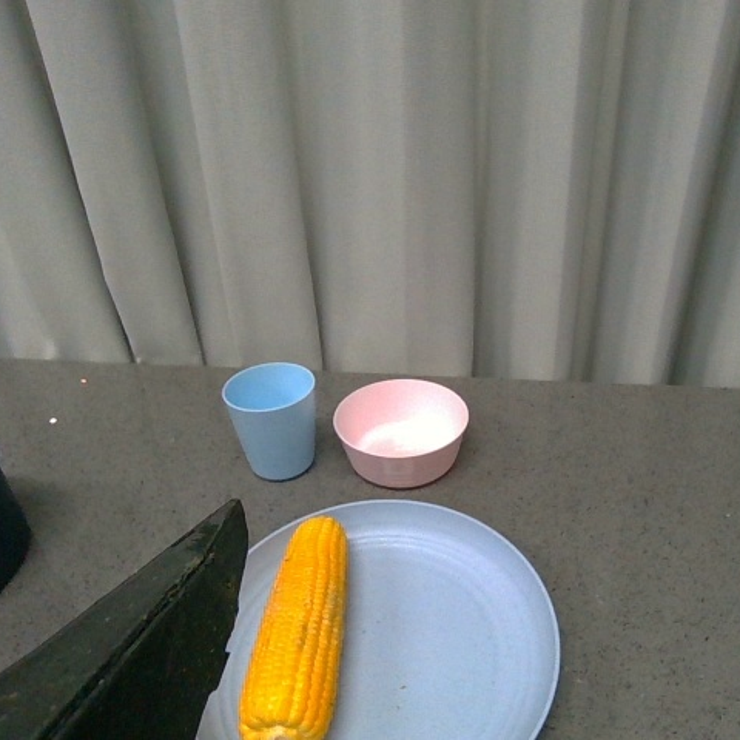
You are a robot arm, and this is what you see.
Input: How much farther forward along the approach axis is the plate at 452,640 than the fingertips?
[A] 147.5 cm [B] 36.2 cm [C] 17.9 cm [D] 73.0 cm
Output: C
